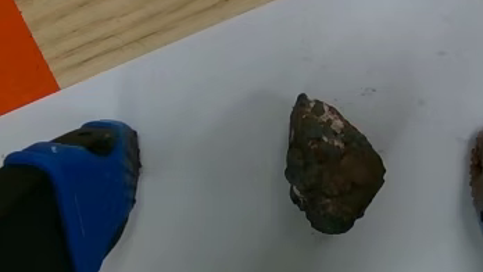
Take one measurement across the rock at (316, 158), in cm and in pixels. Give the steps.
Actual size: about 2.0 cm
Edge pixels: (289, 131), (365, 208)
Apparent size = sqrt((365 - 289)^2 + (208 - 131)^2) = 108 px
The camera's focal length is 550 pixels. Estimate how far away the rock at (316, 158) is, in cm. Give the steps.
Depth = focal length * actual size / apparent size = 550 * 2.0 / 108 = 10.2 cm
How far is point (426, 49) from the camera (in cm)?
11.1
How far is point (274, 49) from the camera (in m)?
0.111
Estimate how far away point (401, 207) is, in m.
0.122
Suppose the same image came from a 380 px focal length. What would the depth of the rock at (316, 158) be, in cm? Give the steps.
Depth = focal length * actual size / apparent size = 380 * 2.0 / 108 = 7.0 cm
